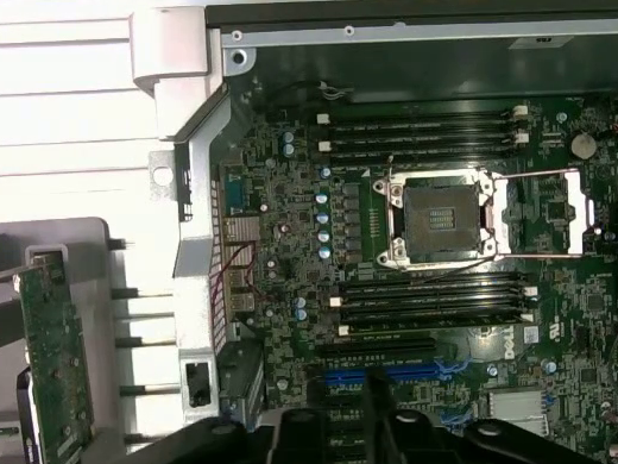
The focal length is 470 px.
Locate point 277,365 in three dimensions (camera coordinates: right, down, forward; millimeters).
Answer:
(-24, 103, 361)

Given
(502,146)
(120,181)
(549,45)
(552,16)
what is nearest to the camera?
(552,16)

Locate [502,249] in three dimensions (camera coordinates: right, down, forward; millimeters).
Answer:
(145, 13, 346)

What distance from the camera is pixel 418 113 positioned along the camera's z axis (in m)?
0.355

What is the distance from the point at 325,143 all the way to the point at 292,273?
0.100 metres

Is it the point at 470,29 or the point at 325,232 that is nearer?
the point at 470,29

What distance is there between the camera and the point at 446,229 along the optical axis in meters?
0.356

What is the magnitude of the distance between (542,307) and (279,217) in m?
0.217

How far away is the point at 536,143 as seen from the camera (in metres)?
0.357

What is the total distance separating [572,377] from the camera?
0.360 m

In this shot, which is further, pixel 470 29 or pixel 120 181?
pixel 120 181

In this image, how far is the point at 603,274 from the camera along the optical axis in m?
0.358

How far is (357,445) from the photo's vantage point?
1.182 feet

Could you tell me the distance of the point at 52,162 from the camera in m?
0.379

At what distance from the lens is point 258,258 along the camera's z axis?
356 millimetres

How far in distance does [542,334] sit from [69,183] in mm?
394

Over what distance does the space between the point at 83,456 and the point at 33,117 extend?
263 millimetres

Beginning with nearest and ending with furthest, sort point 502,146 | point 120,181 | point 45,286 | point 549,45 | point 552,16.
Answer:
point 552,16 < point 549,45 < point 45,286 < point 502,146 < point 120,181

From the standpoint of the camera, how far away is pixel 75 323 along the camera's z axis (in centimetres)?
34.8

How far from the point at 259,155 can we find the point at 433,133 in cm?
13.3

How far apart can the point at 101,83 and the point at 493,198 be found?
0.320 meters

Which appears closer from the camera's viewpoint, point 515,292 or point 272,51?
point 272,51

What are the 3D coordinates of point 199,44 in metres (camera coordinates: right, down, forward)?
(-0.048, -0.082, 0.207)
